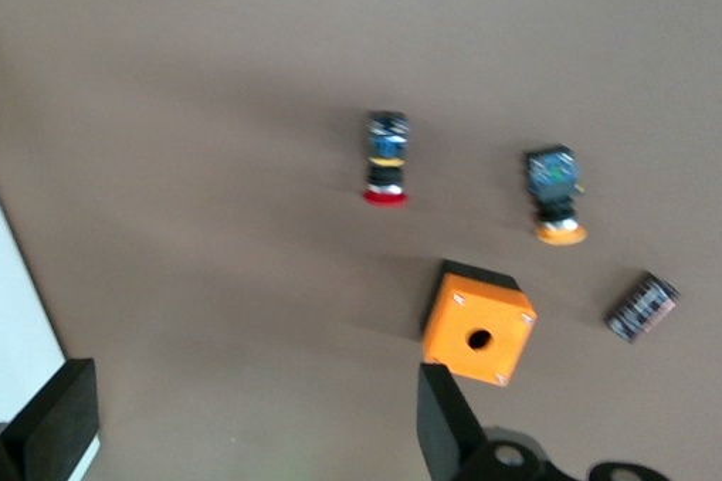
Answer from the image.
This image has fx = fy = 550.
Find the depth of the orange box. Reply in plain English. The camera's distance to the orange box comes out to 46.5 cm.
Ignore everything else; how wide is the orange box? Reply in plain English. The width across the orange box works out to 8.3 cm.
